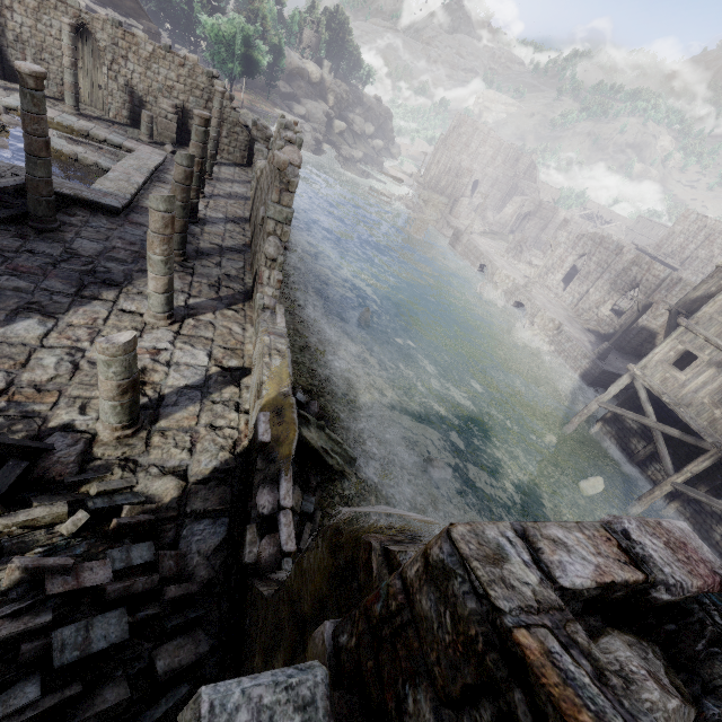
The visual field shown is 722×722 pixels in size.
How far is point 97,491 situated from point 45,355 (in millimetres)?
3699

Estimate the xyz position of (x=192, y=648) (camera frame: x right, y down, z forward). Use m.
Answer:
(-2.26, 3.84, 4.83)

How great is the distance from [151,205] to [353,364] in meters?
10.6

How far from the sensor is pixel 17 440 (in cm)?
574

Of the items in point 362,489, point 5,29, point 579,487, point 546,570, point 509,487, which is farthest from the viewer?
point 5,29

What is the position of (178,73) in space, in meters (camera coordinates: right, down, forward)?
(-10.73, -16.91, 21.27)

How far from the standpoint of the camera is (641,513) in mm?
16516

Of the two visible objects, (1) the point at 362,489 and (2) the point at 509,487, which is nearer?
(1) the point at 362,489

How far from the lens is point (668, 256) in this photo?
46250 mm

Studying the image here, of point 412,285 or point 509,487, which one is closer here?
point 509,487

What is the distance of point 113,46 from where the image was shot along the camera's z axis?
20.0 meters

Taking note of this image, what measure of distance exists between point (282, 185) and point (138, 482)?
8352 millimetres

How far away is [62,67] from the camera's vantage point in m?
20.0

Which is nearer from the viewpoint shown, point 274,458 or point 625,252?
point 274,458

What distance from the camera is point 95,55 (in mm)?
20234

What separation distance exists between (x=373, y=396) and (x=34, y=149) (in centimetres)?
1294

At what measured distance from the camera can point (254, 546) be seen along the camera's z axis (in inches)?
222

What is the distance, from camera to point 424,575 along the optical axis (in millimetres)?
1312

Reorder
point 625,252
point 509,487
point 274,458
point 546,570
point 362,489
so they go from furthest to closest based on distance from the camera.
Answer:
1. point 625,252
2. point 509,487
3. point 362,489
4. point 274,458
5. point 546,570

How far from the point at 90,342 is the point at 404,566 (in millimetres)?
9358

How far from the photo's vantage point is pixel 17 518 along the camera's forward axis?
4.91 m

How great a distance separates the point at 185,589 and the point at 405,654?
17.2 feet

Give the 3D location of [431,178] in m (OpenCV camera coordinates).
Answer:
(13.67, -35.33, 70.00)
